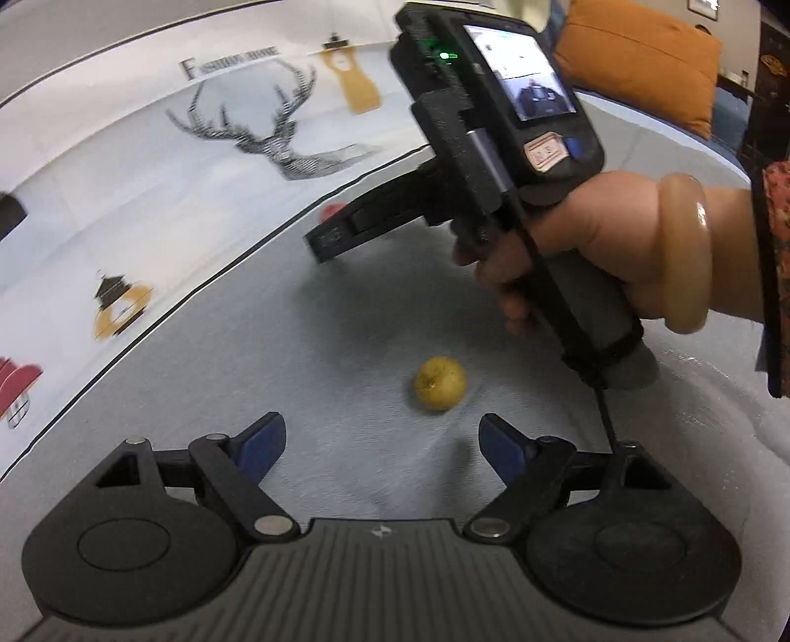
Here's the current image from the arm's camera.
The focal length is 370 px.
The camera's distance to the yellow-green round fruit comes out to 6.7 inches.
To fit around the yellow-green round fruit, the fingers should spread 1.0 inches.
